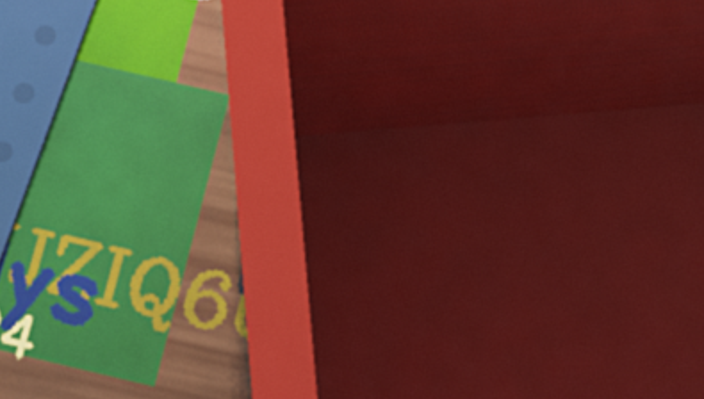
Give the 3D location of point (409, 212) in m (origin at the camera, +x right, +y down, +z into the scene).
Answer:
(0.018, 0.004, 0.569)

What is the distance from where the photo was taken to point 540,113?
57.5 centimetres

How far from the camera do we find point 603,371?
55.7 centimetres

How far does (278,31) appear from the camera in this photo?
1.333 ft

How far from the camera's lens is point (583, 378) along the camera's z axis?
21.90 inches

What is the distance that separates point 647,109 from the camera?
0.58m

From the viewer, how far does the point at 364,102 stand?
0.55 metres

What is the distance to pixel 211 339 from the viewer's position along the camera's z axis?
56.0cm

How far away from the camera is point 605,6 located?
0.49 metres

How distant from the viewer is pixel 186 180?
57.3cm

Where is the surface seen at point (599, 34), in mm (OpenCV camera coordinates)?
(69, -46, 510)
